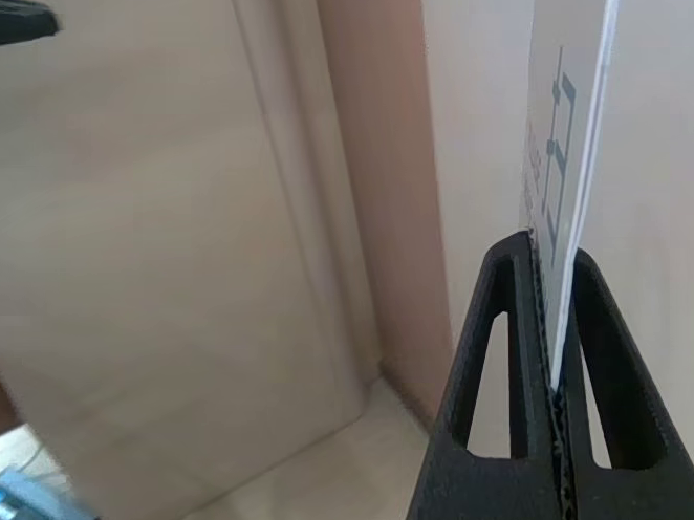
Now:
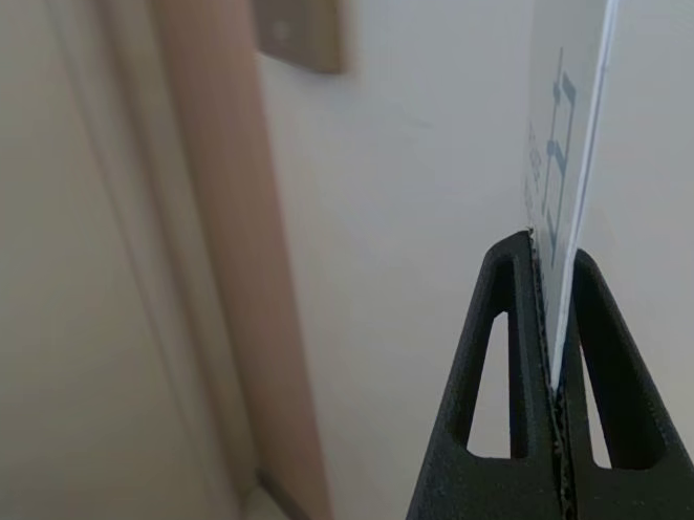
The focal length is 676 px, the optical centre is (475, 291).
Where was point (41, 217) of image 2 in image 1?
[193, 103]
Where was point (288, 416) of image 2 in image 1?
[416, 312]
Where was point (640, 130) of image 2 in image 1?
out of view
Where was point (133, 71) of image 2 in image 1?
out of view
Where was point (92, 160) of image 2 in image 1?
[239, 46]
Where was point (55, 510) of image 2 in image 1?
[203, 383]
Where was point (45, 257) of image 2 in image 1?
[196, 143]
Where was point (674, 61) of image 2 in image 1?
out of view
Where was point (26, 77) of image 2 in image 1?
out of view
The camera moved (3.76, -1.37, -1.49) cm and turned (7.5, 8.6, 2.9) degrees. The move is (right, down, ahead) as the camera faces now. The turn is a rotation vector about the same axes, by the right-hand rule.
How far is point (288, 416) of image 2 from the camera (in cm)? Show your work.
Match in image 1: (416, 312)
Lens distortion: small
Without the rotation = (416, 312) rotated by (-7.5, -8.6, -2.9) degrees = (314, 409)
Disparity in x = 314 - 288 = 26 px
Pixels from centre = 314 - 475 = -161 px
Depth = (focal length × move right - pixels from centre × move ahead) / disparity = (676 × 3.76 - (-161) × (-1.49)) / 26 = (2541.76 - 239.89) / 26 = 2301.87 / 26 = 88.5 cm
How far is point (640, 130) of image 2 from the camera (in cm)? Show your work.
Match in image 1: out of view, so can't triangulate
Depth by eye ≈ 26.2 cm
